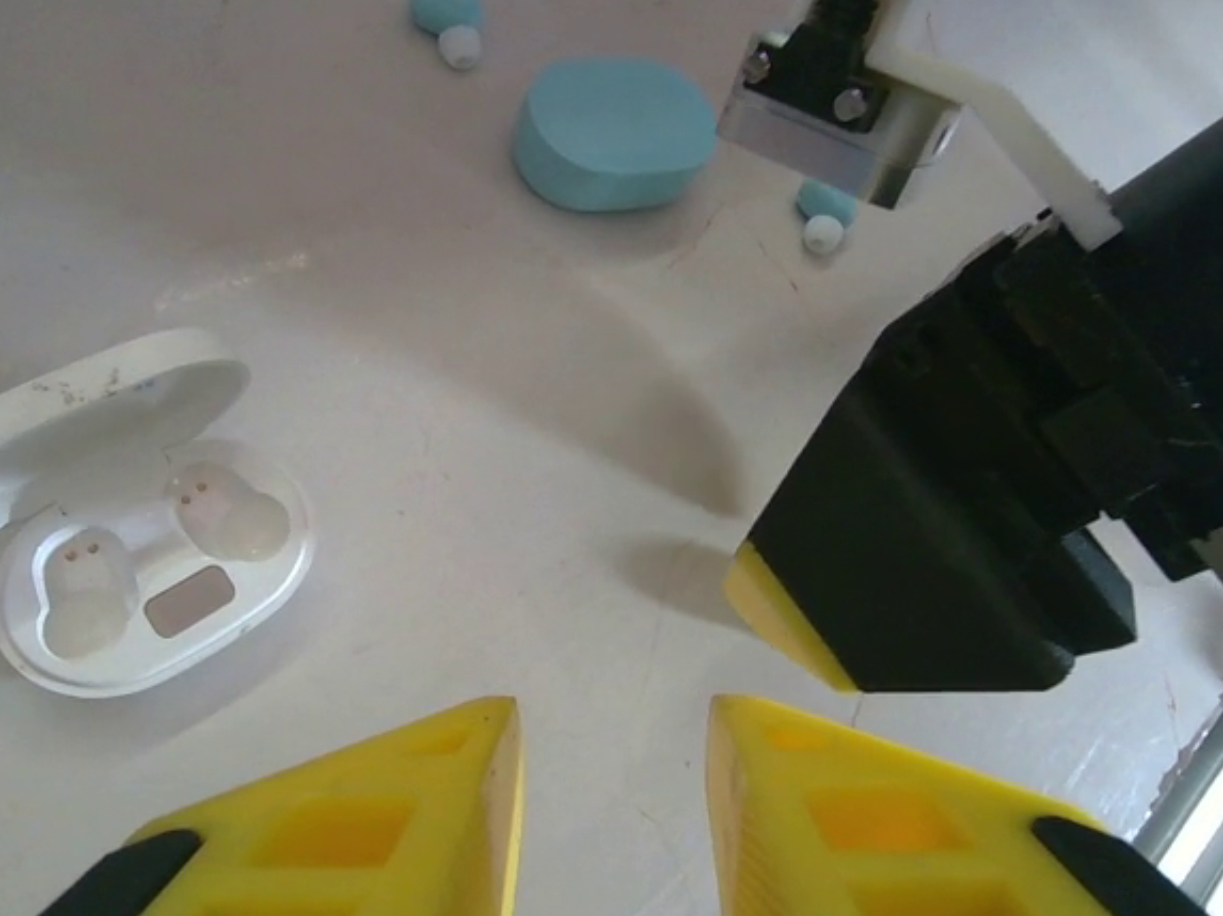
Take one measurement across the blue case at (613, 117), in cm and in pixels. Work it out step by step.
Real size ≈ 4.5 cm
Edges: (613, 58), (613, 212)
Size in pixels = 212 - 58 = 154 px
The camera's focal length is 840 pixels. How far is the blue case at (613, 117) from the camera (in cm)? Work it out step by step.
Distance = focal length × real size / size in pixels = 840 × 4.5 / 154 = 24.5 cm
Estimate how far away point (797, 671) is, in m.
0.225
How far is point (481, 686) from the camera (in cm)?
19.4
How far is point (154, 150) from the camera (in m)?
0.210
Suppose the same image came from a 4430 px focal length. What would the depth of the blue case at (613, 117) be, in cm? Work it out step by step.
Distance = focal length × real size / size in pixels = 4430 × 4.5 / 154 = 129.4 cm
